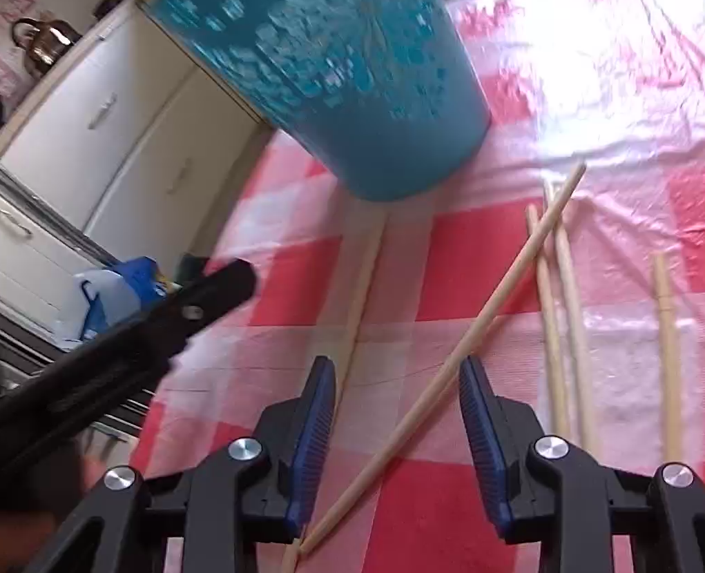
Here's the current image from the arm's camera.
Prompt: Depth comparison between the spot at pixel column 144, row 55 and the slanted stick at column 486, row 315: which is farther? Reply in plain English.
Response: The farther one is the spot at pixel column 144, row 55.

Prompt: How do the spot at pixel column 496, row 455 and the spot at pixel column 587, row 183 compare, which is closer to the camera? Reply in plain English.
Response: Closer: the spot at pixel column 496, row 455

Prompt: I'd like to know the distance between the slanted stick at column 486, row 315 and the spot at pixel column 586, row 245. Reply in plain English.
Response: About 5 cm apart.

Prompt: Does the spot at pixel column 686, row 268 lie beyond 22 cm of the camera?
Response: Nope

